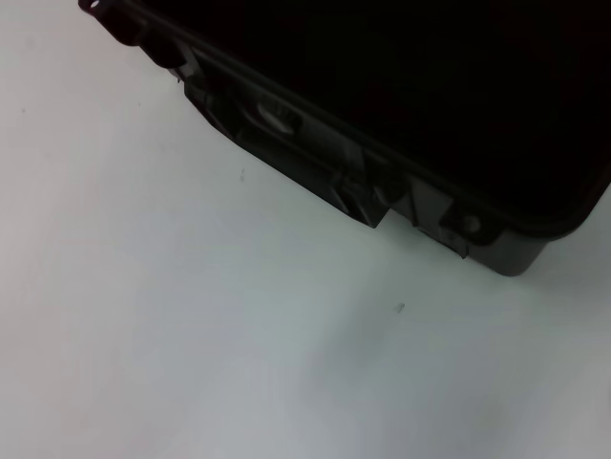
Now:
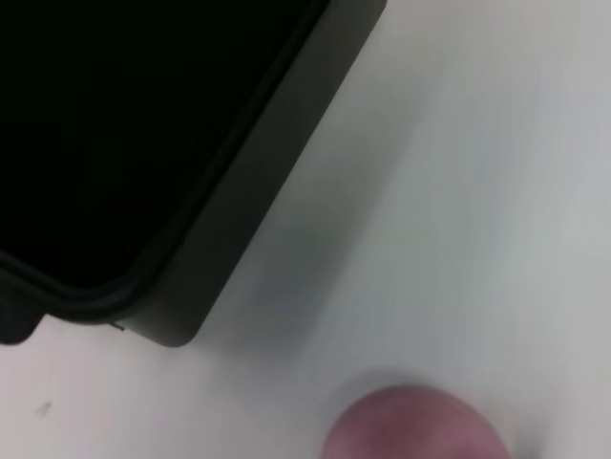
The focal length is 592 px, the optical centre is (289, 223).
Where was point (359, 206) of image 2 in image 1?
out of view
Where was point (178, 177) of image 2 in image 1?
[511, 144]
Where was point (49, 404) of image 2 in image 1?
[403, 304]
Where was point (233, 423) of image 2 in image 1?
[549, 339]
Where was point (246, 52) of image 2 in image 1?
[575, 44]
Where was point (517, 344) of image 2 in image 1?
out of view
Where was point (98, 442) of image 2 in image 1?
[442, 335]
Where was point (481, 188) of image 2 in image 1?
out of view
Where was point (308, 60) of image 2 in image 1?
out of view
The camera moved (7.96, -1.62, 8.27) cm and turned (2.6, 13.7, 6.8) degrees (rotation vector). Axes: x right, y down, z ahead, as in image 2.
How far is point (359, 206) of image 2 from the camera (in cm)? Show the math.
In image 1: out of view, so can't triangulate
Depth by eye: about 24.3 cm
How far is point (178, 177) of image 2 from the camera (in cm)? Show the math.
In image 1: (511, 144)
Lens distortion: small
Without the rotation = (511, 144) rotated by (-2.6, -13.7, -6.8) degrees = (351, 159)
Disparity in x = 351 - 178 = 173 px
Pixels from centre = 351 - 289 = 62 px
Depth = (focal length * move right - pixels from centre * move ahead) / disparity = (592 * 7.96 - 62 * 8.27) / 173 = (4712.32 - 512.74) / 173 = 4199.58 / 173 = 24.3 cm
